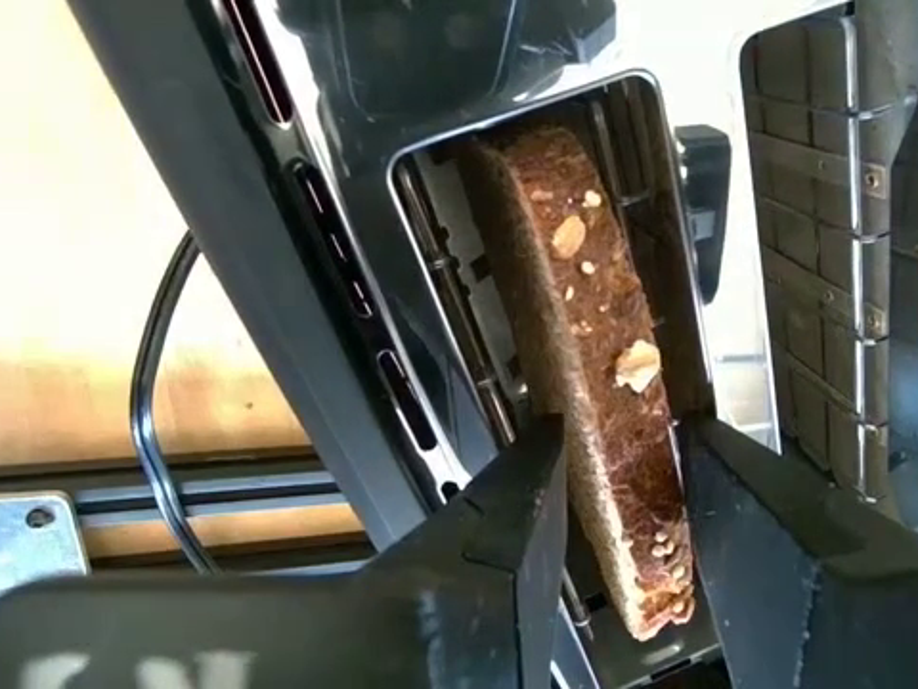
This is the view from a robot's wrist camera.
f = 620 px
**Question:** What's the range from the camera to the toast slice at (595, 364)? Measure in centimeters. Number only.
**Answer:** 9

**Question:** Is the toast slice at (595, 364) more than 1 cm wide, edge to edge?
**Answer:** yes

